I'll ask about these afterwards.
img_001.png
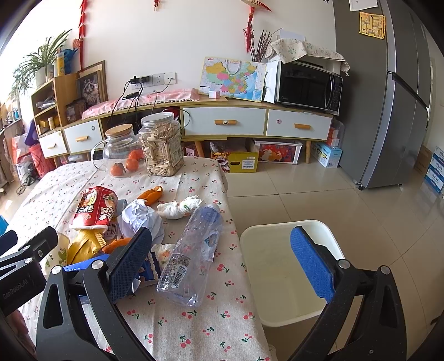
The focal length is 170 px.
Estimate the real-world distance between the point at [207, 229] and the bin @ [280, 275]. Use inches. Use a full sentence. The distance from the point at [207, 229] to the bin @ [280, 275] is 14.0 inches.
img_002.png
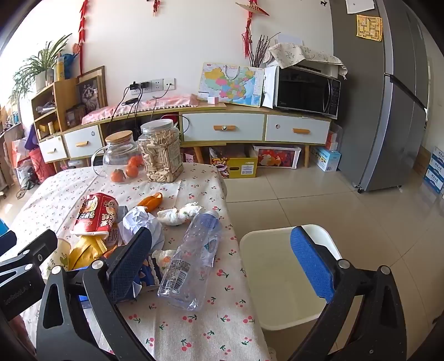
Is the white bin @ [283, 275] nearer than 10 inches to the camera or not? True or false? False.
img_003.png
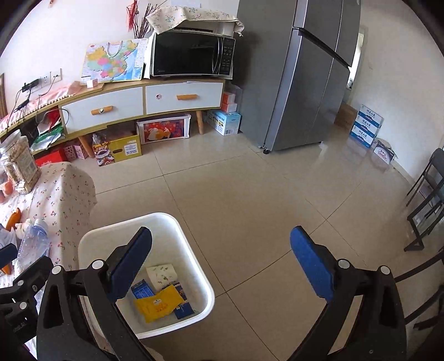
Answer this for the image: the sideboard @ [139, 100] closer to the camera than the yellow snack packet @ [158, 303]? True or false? False.
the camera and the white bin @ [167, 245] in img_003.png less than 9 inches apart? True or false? False.
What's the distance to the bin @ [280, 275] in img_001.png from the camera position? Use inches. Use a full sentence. Looking through the camera, the bin @ [280, 275] in img_001.png is about 17.2 inches away.
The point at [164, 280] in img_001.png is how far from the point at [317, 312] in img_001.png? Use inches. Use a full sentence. The real-world distance between the point at [317, 312] in img_001.png and the point at [164, 280] in img_001.png is approximately 9.9 inches.
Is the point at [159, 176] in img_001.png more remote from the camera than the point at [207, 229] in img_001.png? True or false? True.
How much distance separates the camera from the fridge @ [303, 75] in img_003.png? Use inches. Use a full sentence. The fridge @ [303, 75] in img_003.png is at a depth of 28.8 inches.
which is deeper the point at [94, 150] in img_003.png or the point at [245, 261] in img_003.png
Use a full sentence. From the camera's viewpoint, the farther of the point at [94, 150] in img_003.png and the point at [245, 261] in img_003.png is the point at [94, 150] in img_003.png.
